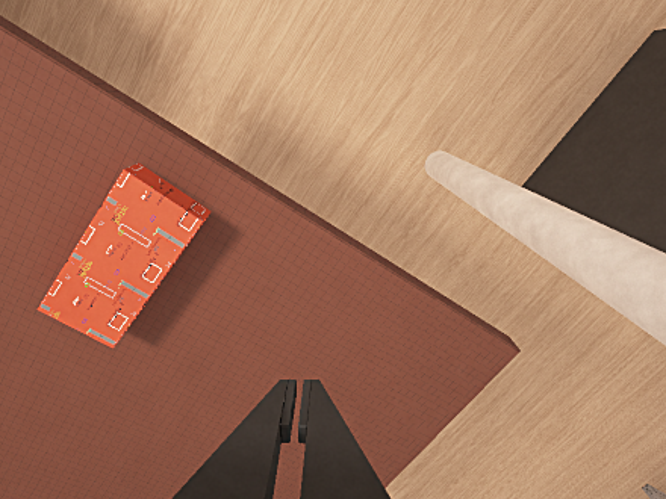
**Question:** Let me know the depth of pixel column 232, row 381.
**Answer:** 40.3 cm

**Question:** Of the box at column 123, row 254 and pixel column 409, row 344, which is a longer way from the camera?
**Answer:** pixel column 409, row 344

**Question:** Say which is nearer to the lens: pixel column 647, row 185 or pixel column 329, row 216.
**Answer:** pixel column 647, row 185

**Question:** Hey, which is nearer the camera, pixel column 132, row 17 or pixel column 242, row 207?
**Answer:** pixel column 242, row 207

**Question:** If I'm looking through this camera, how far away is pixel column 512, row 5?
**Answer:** 110.6 cm

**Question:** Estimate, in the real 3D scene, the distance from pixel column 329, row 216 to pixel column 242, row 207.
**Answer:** 98.4 cm

